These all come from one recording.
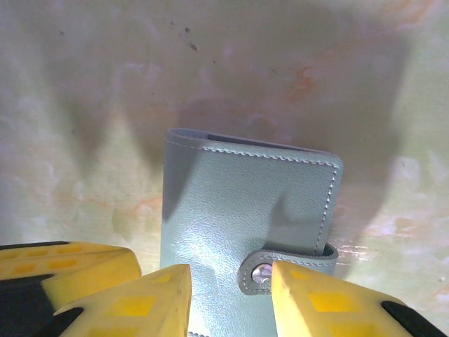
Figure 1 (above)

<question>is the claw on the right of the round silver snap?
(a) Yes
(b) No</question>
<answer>b</answer>
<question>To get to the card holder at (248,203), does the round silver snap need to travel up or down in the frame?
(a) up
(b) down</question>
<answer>a</answer>
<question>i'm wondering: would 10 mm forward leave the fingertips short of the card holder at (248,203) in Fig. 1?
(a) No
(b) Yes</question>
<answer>b</answer>
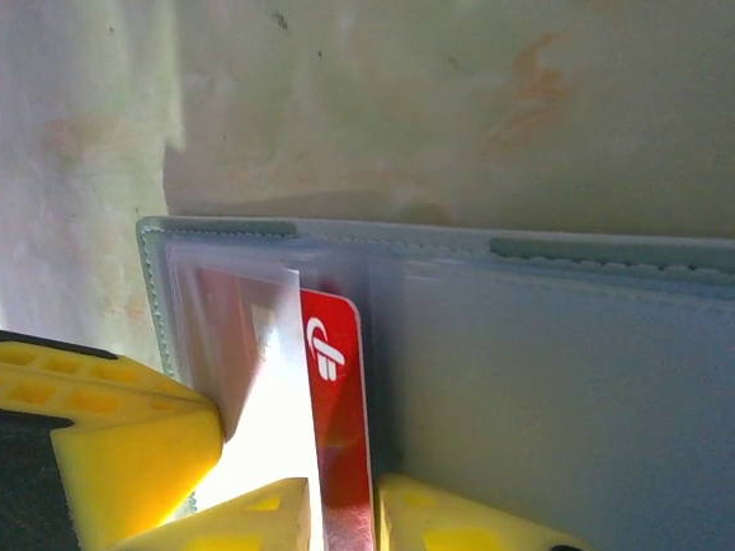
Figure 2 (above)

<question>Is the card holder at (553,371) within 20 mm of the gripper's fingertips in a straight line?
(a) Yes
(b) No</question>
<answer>b</answer>
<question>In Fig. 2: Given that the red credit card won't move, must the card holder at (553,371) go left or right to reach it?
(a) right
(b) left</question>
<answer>b</answer>
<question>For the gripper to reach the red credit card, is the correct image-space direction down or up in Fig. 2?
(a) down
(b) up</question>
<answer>b</answer>
